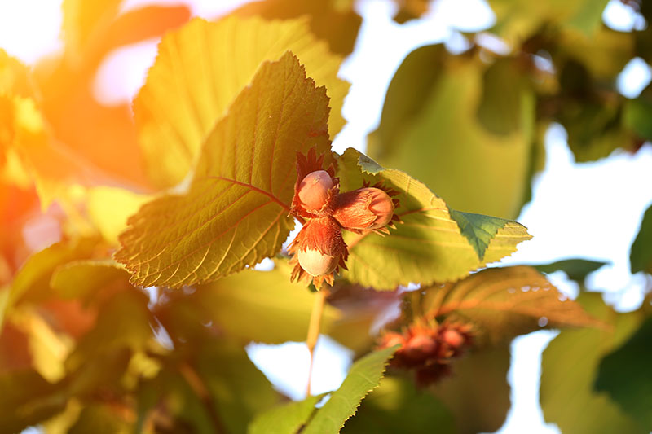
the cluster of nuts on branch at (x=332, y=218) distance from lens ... 355 mm
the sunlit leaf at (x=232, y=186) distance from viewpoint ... 350 mm
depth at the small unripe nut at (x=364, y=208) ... 346 mm
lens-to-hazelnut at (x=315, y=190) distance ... 342 mm
